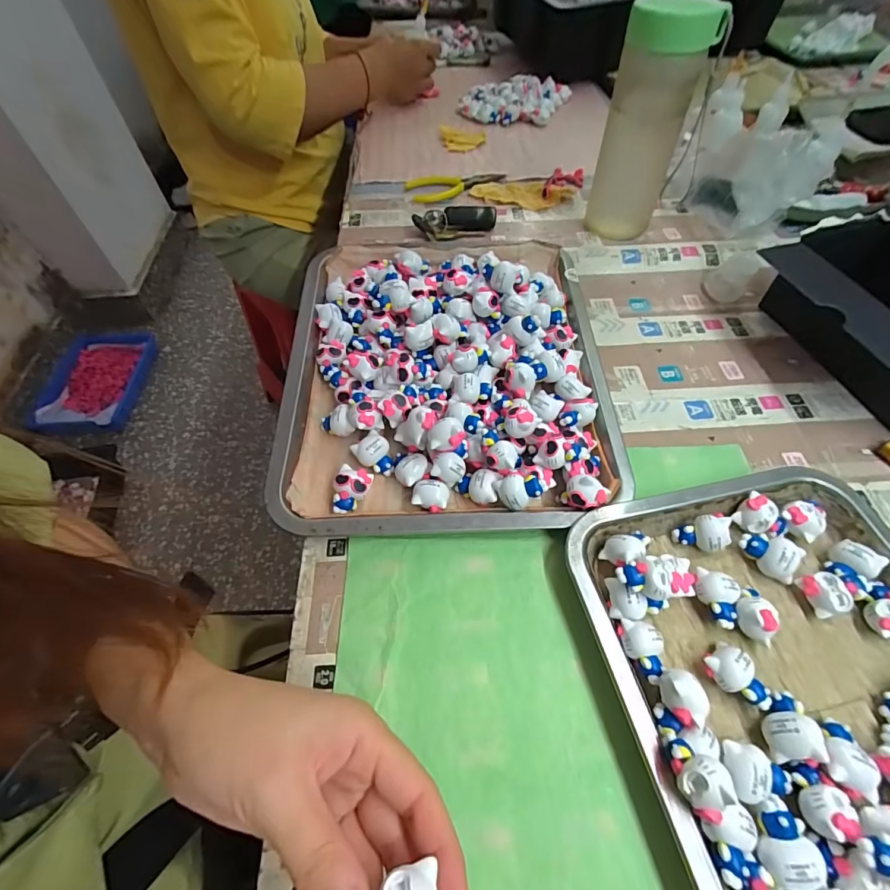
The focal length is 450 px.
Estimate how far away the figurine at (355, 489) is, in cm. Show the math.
Edge pixels: (346, 463), (346, 514)
Actual span across the line of sight ≈ 3.6 cm
Span in the image = 514 − 463 = 51 px
Distance from the camera = focal length × actual span / span in the image = 450 × 3.6 / 51 = 31.8 cm
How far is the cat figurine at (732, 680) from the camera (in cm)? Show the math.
Edge pixels: (707, 651), (772, 701)
Actual span across the line of sight ≈ 4.6 cm
Span in the image = √((772 − 707)² + (701 − 651)²) = 82 px
Distance from the camera = focal length × actual span / span in the image = 450 × 4.6 / 82 = 25.2 cm
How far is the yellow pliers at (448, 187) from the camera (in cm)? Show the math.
Edge pixels: (403, 184), (505, 176)
Actual span across the line of sight ≈ 12.5 cm
Span in the image = √((505 − 403)² + (184 − 176)²) = 102 px
Distance from the camera = focal length × actual span / span in the image = 450 × 12.5 / 102 = 55.1 cm
